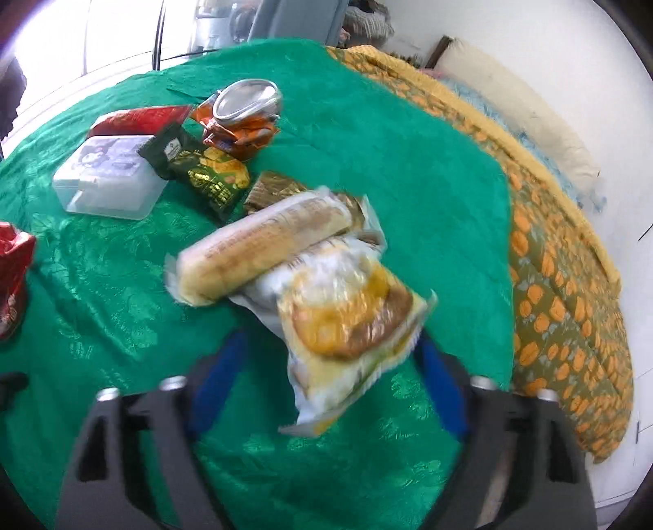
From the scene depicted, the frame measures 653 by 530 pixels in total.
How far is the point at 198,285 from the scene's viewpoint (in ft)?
0.32

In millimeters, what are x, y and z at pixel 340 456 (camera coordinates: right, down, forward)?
(6, 90, 96)

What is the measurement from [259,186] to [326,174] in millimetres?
80

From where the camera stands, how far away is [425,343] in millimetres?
99

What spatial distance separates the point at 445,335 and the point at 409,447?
0.264 feet

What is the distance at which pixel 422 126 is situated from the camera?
383 mm

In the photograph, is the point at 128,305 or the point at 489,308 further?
the point at 489,308

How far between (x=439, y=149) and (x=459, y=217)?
0.17 m

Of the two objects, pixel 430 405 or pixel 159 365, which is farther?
pixel 430 405

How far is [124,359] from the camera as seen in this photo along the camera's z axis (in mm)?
85

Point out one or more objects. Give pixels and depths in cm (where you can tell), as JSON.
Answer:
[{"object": "yellow patterned blanket", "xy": [571, 306]}, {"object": "yellow snack bag", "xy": [347, 322], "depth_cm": 8.8}, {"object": "dark green packet", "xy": [204, 171], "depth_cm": 13.7}, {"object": "long pale wrapper", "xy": [265, 245], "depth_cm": 10.3}]

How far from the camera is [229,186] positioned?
0.15 m

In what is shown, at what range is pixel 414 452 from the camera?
10.4cm

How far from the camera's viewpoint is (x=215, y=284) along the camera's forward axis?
0.330 feet

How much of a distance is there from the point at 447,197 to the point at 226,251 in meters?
0.26

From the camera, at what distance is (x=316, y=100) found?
1.006 feet

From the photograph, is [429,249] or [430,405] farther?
[429,249]

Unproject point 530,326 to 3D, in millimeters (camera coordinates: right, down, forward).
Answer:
(338, 96, 308)
